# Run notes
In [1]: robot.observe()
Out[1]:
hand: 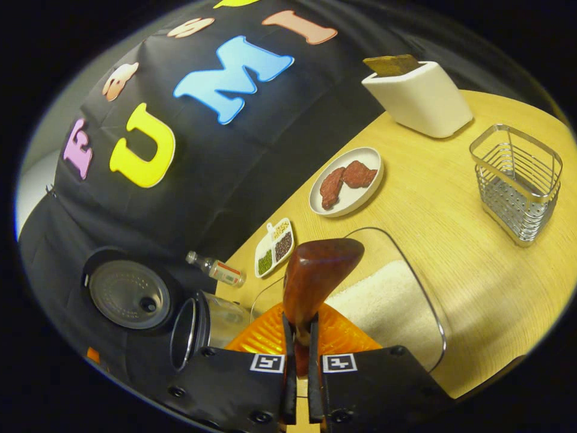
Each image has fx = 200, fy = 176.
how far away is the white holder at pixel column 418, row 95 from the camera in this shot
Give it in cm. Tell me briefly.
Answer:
It's 18.7 centimeters away.
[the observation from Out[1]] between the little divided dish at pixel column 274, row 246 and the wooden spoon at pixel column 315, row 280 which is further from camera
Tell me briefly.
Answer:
The little divided dish is deeper.
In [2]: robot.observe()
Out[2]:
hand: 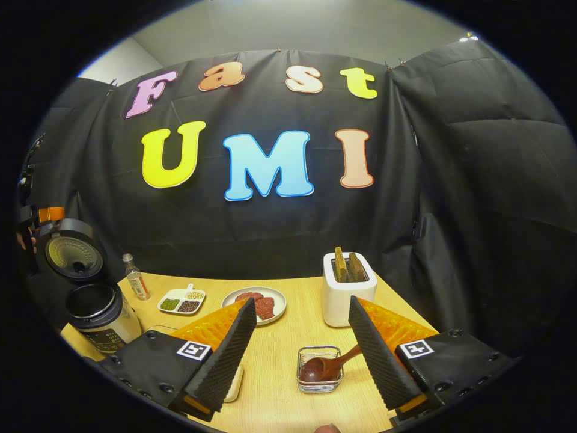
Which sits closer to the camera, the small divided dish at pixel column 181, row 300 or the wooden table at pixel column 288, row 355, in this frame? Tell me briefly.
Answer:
Should be the wooden table.
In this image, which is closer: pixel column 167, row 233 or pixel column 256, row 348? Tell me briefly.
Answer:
Pixel column 256, row 348 is in front.
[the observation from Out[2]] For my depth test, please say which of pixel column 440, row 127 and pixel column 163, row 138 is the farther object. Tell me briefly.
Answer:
Pixel column 163, row 138, by depth.
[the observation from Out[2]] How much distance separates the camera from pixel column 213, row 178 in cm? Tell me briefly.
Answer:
That's 76.7 centimeters.
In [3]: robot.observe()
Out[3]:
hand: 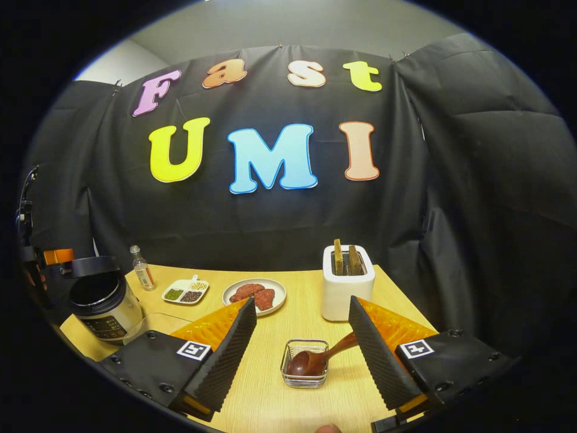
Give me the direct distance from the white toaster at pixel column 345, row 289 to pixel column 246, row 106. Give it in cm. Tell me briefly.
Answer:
Approximately 91.5 centimeters.
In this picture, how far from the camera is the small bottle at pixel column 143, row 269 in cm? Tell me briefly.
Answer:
Its depth is about 54.2 centimeters.
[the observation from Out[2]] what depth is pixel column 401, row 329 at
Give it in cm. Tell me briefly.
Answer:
Close to 7.8 centimeters.
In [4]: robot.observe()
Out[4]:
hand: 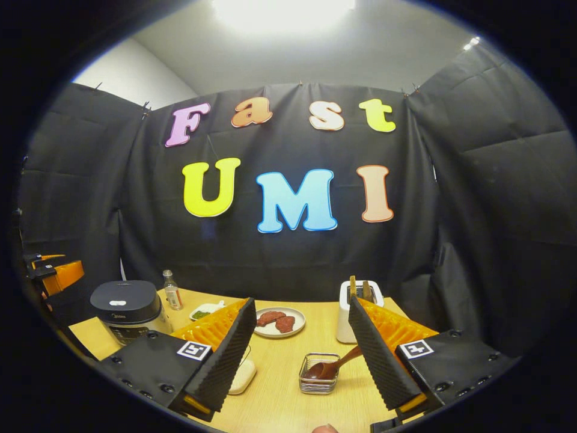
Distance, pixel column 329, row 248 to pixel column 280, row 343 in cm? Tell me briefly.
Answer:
It comes to 54.0 centimeters.
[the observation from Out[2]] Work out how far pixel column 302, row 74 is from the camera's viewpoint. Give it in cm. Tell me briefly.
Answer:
Around 78.1 centimeters.
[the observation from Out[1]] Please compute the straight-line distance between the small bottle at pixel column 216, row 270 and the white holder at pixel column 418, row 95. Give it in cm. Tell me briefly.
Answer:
It comes to 66.0 centimeters.
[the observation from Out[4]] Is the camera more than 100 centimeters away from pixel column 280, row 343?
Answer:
No
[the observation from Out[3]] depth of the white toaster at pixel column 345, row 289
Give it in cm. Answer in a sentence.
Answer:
The white toaster at pixel column 345, row 289 sits about 38.7 centimeters away.
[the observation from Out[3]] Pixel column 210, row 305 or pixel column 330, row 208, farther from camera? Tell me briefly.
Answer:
Pixel column 330, row 208.
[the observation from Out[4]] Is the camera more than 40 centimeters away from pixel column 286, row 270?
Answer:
Yes
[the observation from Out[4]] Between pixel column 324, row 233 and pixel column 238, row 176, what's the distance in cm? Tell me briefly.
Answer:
Around 53.7 centimeters, point to point.
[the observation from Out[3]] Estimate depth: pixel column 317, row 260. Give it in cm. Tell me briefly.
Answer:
Around 85.9 centimeters.
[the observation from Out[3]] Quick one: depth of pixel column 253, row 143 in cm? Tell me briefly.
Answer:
Estimated at 77.5 centimeters.
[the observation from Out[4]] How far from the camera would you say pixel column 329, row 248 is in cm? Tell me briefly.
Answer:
Its depth is about 88.3 centimeters.
